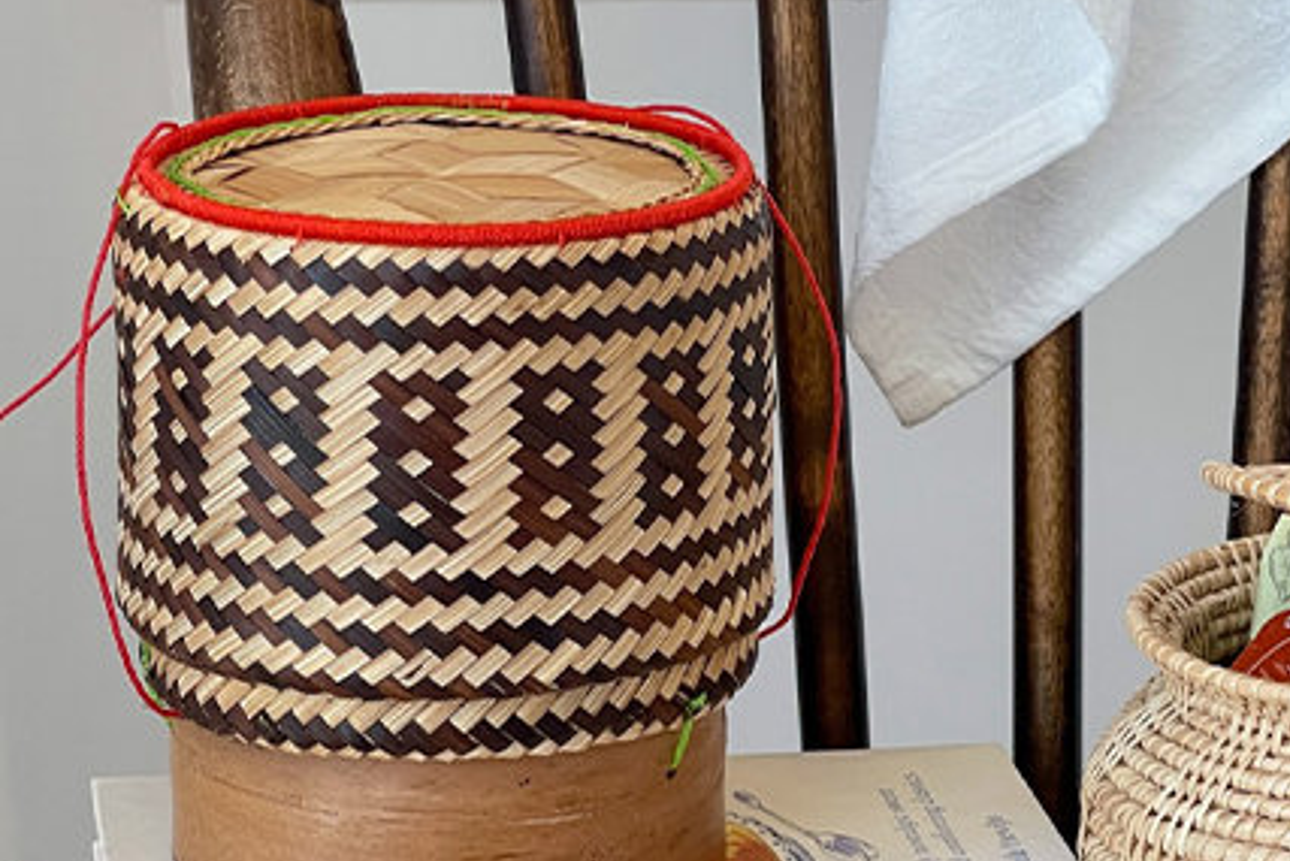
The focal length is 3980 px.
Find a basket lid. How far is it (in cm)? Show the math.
Location: (442, 167)
Endpoints: (134, 173), (750, 173)
Size in the image = 750 − 134 = 616 px
Physical size ≈ 11.9 cm
Distance = focal length × physical size ÷ size in the image = 3980 × 11.9 ÷ 616 = 76.9 cm
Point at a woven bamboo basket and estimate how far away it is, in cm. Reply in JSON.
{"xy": [448, 503], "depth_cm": 73.8}
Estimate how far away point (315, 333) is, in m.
0.729
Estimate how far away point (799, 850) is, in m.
0.835
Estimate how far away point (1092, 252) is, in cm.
89.7
